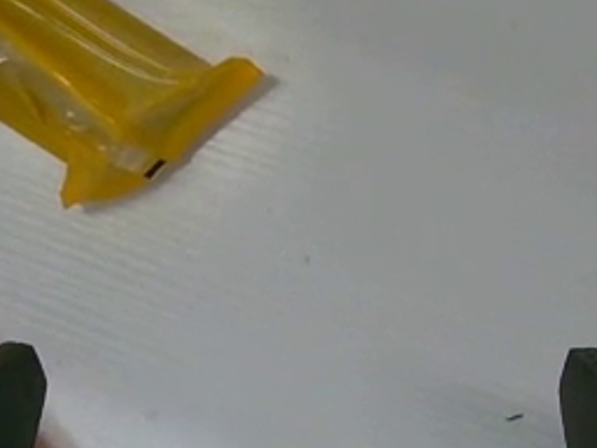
1. Length of the straight line joining the spot at (329, 131) and the spot at (551, 246)?
[1] 9.6 cm
[2] 6.3 cm
[3] 22.5 cm
[4] 14.7 cm
[1] 9.6 cm
2. What's the length of the vector from the spot at (250, 171) to the spot at (392, 260)?
[1] 10.9 cm
[2] 6.6 cm
[2] 6.6 cm
3. Is the separation between the spot at (392, 260) and the camera under 20 cm?
[1] No
[2] Yes
[1] No
4. Checking: how far is the spot at (94, 232) from the spot at (528, 346)?
[1] 17.7 cm
[2] 33.6 cm
[1] 17.7 cm
5. Find the distance between the spot at (94, 232) and the camera.
[1] 179.1 cm
[2] 16.9 cm
[3] 37.1 cm
[4] 81.5 cm
[3] 37.1 cm
